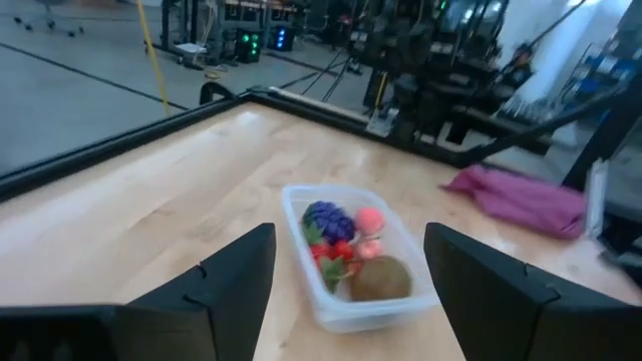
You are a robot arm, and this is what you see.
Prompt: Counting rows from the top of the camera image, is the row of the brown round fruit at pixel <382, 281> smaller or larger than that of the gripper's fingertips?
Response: larger

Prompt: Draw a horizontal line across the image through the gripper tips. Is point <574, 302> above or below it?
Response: below

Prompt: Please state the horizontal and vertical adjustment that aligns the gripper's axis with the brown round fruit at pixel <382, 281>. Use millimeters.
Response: right 39, then down 116

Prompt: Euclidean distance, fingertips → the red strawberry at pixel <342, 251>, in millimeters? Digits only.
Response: 228

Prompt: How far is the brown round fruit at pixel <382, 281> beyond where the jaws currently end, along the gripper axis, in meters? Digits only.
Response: 0.133

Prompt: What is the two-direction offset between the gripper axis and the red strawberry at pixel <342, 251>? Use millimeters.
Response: right 9, then down 123

